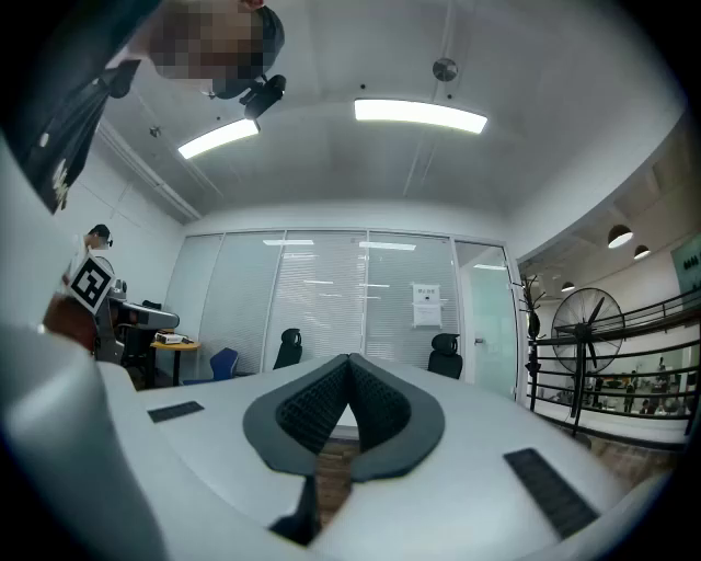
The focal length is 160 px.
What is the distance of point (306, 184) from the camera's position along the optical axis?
2.305m

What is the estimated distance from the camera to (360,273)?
184.6 cm

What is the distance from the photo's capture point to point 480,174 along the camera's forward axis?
6.487 feet

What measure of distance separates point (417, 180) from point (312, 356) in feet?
8.998

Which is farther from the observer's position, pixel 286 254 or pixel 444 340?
pixel 286 254

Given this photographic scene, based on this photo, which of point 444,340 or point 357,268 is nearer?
point 444,340

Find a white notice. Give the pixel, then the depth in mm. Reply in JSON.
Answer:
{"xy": [426, 307], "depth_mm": 1680}

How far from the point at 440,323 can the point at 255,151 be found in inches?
141.88

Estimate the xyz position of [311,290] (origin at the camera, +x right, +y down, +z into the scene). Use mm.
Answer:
(-444, 166, 1820)

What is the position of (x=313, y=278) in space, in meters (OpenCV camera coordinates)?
(-0.427, 0.032, 1.860)

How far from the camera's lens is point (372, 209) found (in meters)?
2.085

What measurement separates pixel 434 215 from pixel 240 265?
8.816ft

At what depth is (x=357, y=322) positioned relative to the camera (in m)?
1.687

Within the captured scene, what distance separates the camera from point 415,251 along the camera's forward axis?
1.885 meters

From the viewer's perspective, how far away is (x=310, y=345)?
1.638 m

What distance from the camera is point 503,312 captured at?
1621 mm

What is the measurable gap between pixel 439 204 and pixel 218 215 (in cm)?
353.3

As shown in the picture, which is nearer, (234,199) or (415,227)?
(415,227)

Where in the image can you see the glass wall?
[329, 295]
